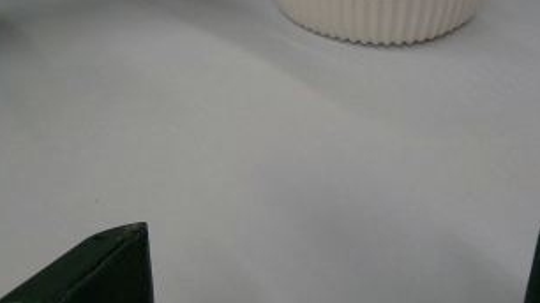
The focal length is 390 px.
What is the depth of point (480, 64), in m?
0.219
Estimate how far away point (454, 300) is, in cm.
13.2
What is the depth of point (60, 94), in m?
0.239
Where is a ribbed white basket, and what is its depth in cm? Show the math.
Location: (366, 18)
Opposite edges: (293, 19), (466, 19)
Size in the image = 466 − 293 = 173 px
Physical size ≈ 11.0 cm
Depth = focal length × physical size / size in the image = 390 × 11.0 / 173 = 24.8 cm
